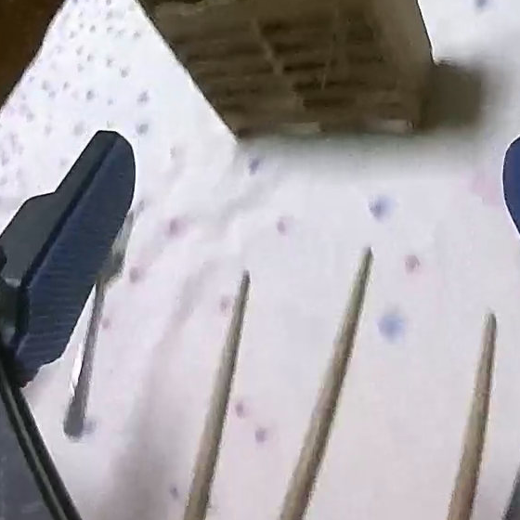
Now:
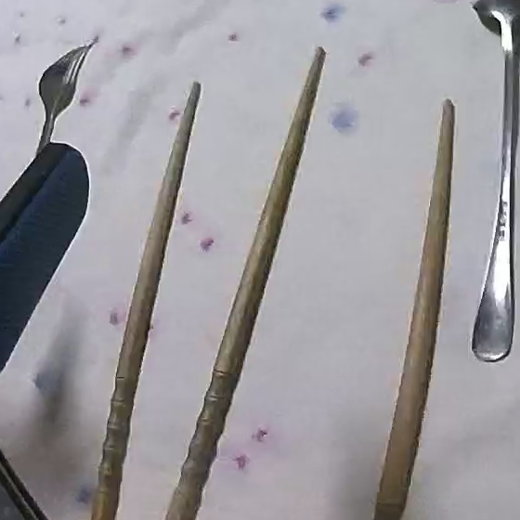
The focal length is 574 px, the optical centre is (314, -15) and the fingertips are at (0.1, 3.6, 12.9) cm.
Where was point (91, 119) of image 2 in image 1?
[141, 297]
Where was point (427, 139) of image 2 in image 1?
[469, 352]
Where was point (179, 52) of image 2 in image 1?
[228, 237]
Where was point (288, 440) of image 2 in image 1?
out of view
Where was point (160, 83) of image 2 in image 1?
[210, 268]
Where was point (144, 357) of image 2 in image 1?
out of view
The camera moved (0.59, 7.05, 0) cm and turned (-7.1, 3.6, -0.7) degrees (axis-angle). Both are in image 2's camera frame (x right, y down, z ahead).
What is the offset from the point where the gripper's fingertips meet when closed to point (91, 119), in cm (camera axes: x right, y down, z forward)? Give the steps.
In image 1: (141, 297)
Lens distortion: too large to triangulate
Depth ≈ 31.2 cm
Right of the camera ≈ -13.1 cm
Down from the camera ≈ 7.8 cm
Offset = (right, down, depth) - fingertips = (-13.1, 7.8, 31.2) - (0.1, 3.6, 12.9) = (-13.2, 4.2, 18.3) cm
If I closed now, would that point be between the fingertips? no
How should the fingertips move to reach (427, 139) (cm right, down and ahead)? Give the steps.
In image 1: (469, 352)
Lens distortion: too large to triangulate
Depth ≈ 23.0 cm
Right of the camera ≈ 4.7 cm
Down from the camera ≈ 6.4 cm
Offset = (right, down, depth) - fingertips = (4.7, 6.4, 23.0) - (0.1, 3.6, 12.9) = (4.6, 2.8, 10.1) cm
If I closed now, would that point be between the fingertips? no
